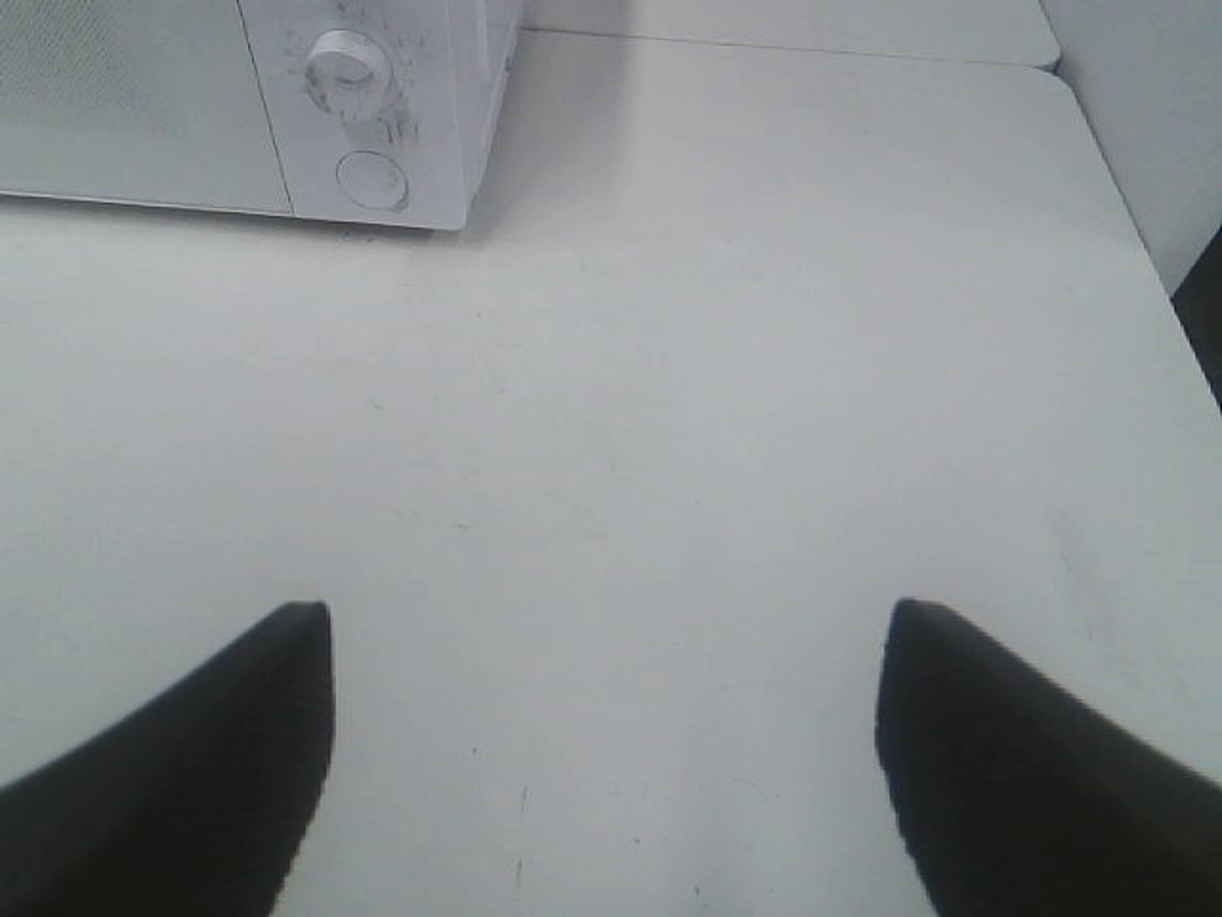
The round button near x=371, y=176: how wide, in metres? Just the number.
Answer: 0.035
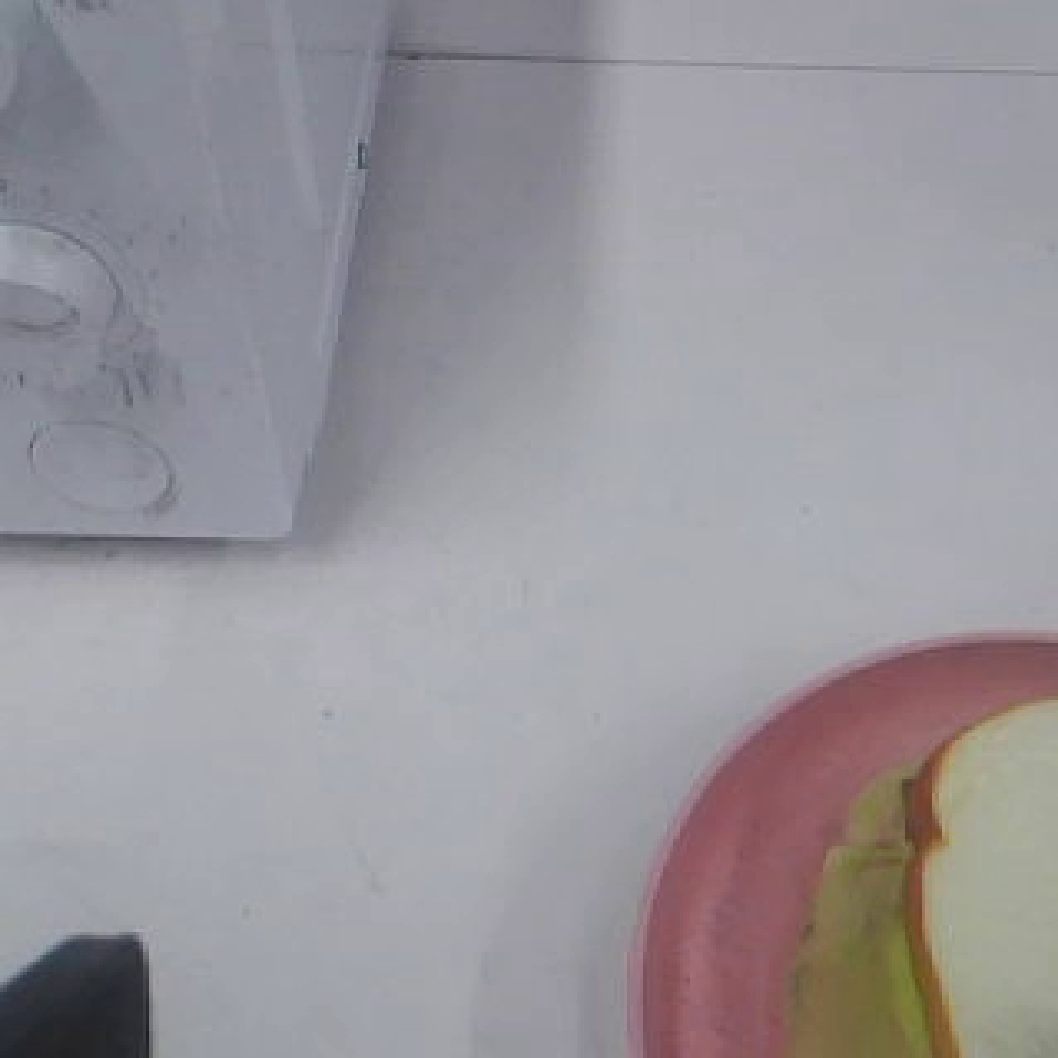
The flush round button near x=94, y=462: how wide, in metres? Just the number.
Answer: 0.035
